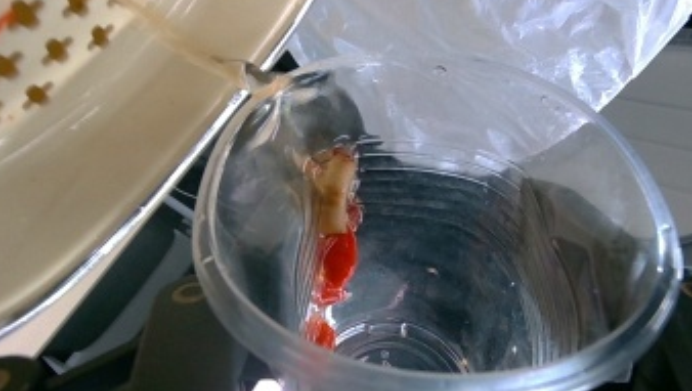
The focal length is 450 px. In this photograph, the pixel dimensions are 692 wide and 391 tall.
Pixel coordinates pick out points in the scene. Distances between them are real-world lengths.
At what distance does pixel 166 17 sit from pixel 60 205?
5.6 centimetres

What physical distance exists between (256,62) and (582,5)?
12.6 centimetres

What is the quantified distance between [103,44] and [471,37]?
140 mm

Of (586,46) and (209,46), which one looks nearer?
(209,46)

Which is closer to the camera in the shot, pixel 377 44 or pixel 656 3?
pixel 656 3

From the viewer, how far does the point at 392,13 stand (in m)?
0.201

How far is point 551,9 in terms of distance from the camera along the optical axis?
0.166 metres

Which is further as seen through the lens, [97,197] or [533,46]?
[533,46]

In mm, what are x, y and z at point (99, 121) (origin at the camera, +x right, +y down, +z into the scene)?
(-64, -19, 121)

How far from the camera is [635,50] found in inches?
6.69

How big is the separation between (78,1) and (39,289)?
0.212 ft

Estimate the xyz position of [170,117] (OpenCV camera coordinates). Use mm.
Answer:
(-48, -22, 126)

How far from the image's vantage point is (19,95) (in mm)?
104

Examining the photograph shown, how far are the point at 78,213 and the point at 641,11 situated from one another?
20.0 cm

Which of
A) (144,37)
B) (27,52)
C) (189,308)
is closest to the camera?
(189,308)

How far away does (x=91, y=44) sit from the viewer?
0.112 meters

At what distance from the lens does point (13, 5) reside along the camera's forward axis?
89 mm

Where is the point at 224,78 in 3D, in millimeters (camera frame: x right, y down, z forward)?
(-35, -34, 129)

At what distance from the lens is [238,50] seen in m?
0.131

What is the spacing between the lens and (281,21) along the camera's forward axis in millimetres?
132

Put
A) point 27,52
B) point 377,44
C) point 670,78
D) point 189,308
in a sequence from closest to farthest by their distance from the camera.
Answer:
point 189,308 < point 27,52 < point 377,44 < point 670,78

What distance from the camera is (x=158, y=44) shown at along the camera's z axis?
0.409 ft

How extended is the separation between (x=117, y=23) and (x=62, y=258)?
59 mm
